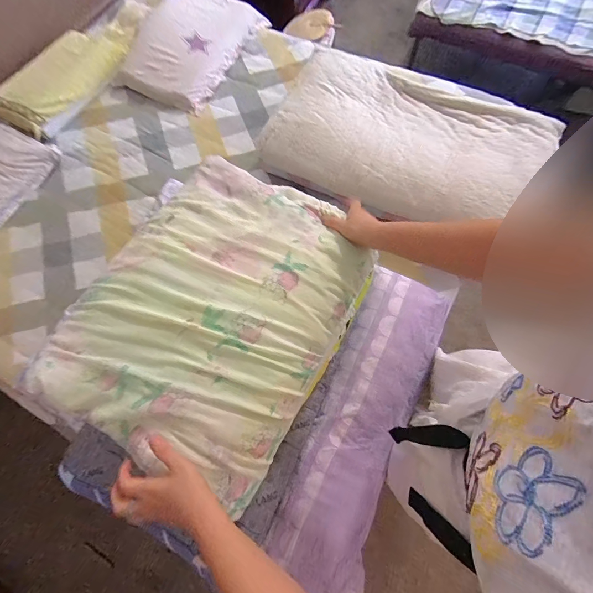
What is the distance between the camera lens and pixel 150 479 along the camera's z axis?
1.367 ft

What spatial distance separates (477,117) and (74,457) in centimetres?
143.3

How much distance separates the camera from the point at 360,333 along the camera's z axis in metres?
0.830

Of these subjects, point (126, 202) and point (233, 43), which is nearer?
point (126, 202)

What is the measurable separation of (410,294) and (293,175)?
55.8cm

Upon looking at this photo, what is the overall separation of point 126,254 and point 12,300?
32.37 inches

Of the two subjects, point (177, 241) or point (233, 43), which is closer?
point (177, 241)

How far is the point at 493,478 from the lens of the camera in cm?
26.4

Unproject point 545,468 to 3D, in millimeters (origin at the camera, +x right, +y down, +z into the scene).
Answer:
(184, 127, 230)

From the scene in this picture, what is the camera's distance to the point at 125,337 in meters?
0.485

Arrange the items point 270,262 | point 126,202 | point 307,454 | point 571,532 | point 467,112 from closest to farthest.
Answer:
point 571,532 → point 270,262 → point 307,454 → point 467,112 → point 126,202

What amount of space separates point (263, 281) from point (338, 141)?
0.692 m

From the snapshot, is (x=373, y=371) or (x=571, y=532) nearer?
(x=571, y=532)

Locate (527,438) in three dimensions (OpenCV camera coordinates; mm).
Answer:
(192, 118, 258)

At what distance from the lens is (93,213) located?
111.4 cm

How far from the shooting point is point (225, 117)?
1.250 metres

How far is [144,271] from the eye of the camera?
1.712ft

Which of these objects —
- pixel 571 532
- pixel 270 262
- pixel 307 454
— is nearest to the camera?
pixel 571 532

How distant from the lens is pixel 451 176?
919 millimetres

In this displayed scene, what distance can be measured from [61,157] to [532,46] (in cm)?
220.2

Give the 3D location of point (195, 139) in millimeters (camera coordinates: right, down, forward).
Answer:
(-401, -624, 1236)

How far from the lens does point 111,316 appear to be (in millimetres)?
495

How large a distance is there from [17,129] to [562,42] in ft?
8.076
